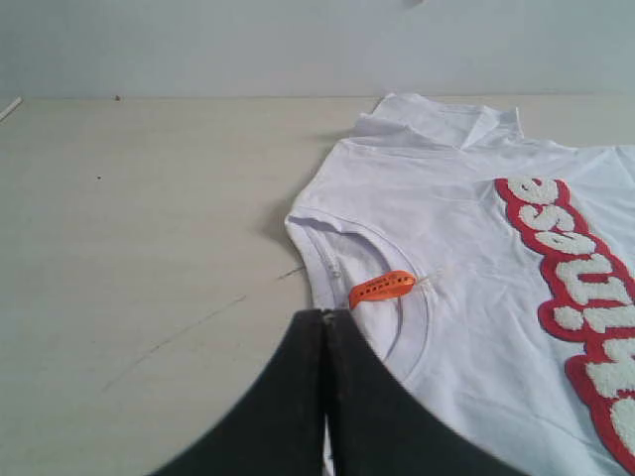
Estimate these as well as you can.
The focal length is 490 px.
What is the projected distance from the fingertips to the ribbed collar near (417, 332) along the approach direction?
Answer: 18.8cm
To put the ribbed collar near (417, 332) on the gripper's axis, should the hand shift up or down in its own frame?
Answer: Down
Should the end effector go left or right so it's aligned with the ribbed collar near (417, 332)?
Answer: Right
